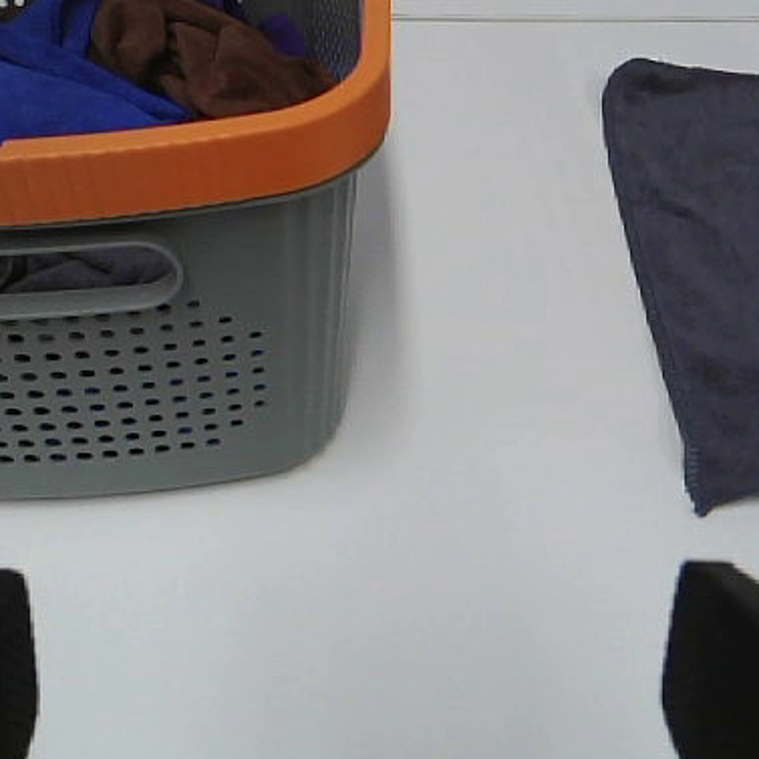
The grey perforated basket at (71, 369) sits 259 mm from the gripper's fingertips.
